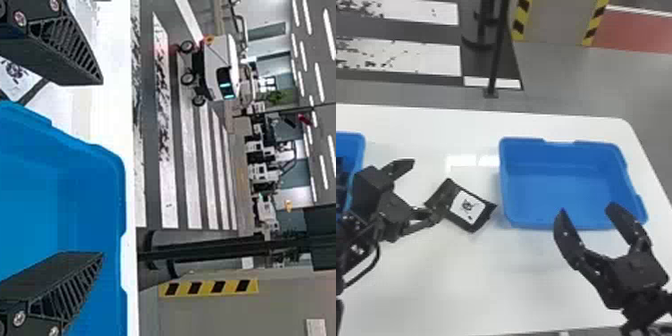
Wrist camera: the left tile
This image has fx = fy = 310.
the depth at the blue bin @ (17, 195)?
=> 42 cm from the camera.
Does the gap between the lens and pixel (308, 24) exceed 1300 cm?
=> No.
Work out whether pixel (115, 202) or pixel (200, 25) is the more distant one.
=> It would be pixel (200, 25).
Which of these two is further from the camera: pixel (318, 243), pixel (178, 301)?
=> That's pixel (178, 301).
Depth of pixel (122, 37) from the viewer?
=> Pixel (122, 37) sits about 77 cm away.
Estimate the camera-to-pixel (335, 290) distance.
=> 197 cm or so.
